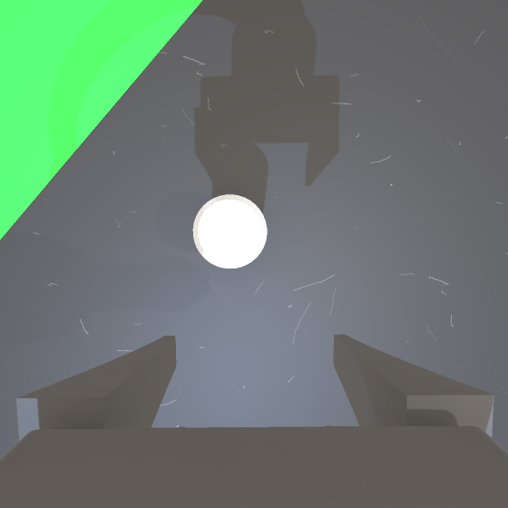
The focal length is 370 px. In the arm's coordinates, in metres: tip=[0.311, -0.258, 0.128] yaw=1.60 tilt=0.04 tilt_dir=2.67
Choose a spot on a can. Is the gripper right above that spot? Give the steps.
Can: pixel (229, 231)
Going straight down, the gripper lands at: (250, 284)
Offset right in the picture ≈ -0.015 m
Offset up in the picture ≈ 0.056 m
Picture right, in the arm's axes = (cos(yaw), sin(yaw)) = (cos(1.60), sin(1.60)) = (-0.029, 1.000)
Picture up, in the arm's axes = (-sin(yaw), cos(yaw)) = (-1.000, -0.029)
Move = offset right * picture right + offset up * picture up = -0.015 * (-0.029, 1.000) + 0.056 * (-1.000, -0.029) = (-0.056, -0.017) m
Goal = tip + move = (0.311, -0.258) + (-0.056, -0.017) = (0.255, -0.275) m
Distance to move = sqrt((-0.056)^2 + (-0.017)^2) = 0.059 m
Lined up (within 0.02 m)? 0.059 >= 0.02, so no
